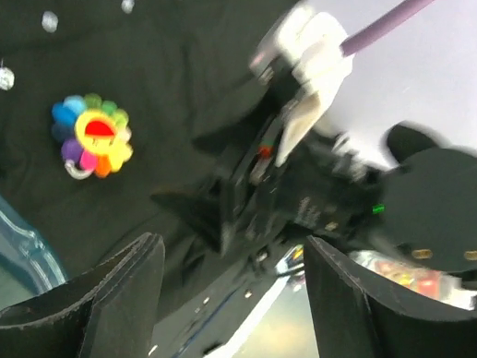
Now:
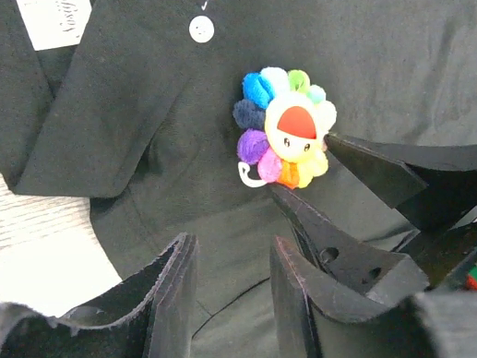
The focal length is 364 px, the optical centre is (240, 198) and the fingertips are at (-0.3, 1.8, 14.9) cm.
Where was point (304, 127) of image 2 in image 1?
[105, 130]
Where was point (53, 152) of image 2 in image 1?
out of view
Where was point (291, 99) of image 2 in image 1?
[91, 114]
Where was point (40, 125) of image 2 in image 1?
out of view
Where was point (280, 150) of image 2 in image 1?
[91, 150]
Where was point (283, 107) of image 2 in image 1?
[86, 121]
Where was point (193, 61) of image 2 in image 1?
[6, 101]
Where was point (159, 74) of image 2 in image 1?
out of view
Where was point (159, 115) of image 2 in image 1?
out of view
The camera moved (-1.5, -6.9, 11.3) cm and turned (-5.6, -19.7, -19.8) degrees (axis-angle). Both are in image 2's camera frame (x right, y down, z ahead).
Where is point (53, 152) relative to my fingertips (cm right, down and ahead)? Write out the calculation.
Same point in image 1: out of view, so can't triangulate
Depth by eye ≈ 14.9 cm
Right of the camera = (x - centre x) × depth / focal length = (53 - 240) × 14.9 / 364 = -7.7 cm
Down from the camera = (y - centre y) × depth / focal length = (152 - 198) × 14.9 / 364 = -1.9 cm
Offset = (right, down, depth) - fingertips = (-7.7, -1.9, 14.9) - (-0.3, 1.8, 14.9) = (-7.4, -3.7, 0.0) cm
Between the fingers? no
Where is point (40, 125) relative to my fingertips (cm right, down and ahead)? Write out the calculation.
Same point in image 1: out of view, so can't triangulate
Depth by eye ≈ 14.8 cm
Right of the camera ≈ -8.3 cm
Down from the camera ≈ -3.0 cm
Offset = (right, down, depth) - fingertips = (-8.3, -3.0, 14.8) - (-0.3, 1.8, 14.9) = (-8.0, -4.8, -0.1) cm
Between the fingers? no
